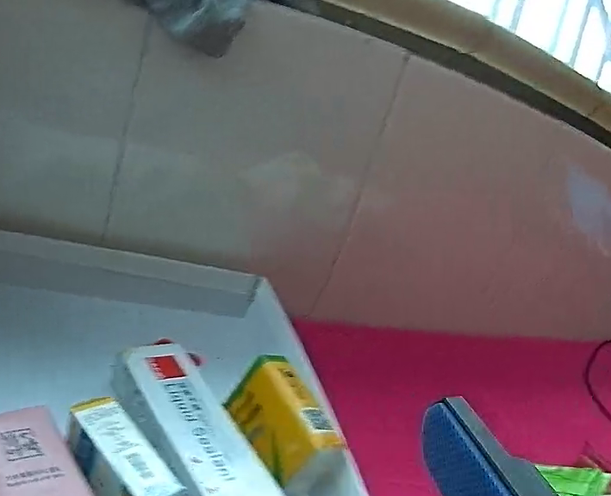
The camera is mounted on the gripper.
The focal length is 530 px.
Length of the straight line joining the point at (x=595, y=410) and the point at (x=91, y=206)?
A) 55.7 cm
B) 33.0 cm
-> A
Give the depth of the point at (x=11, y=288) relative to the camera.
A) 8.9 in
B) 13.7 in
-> B
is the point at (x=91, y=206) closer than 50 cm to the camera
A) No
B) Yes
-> B
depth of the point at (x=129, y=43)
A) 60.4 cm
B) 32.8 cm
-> B
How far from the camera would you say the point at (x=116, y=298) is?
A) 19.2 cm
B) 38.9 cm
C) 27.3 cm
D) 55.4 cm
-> B
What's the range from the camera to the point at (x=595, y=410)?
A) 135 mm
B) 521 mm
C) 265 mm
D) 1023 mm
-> B
